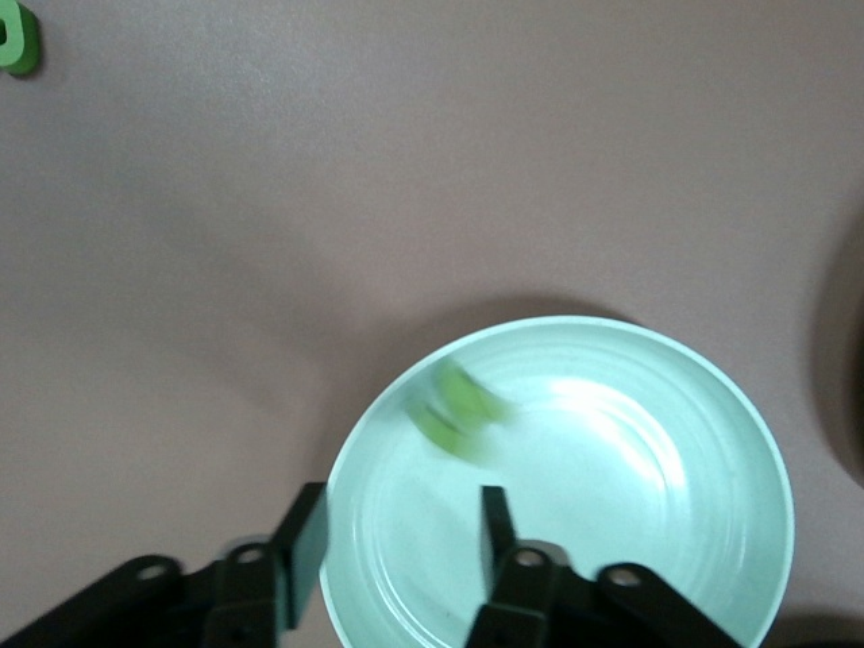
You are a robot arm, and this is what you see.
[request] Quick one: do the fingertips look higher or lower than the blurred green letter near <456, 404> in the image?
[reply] lower
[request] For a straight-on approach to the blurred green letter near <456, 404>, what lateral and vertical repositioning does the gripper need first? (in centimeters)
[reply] right: 1.9, up: 2.5
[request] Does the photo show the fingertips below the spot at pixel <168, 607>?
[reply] no
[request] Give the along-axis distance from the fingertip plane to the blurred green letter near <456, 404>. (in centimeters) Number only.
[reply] 6.3
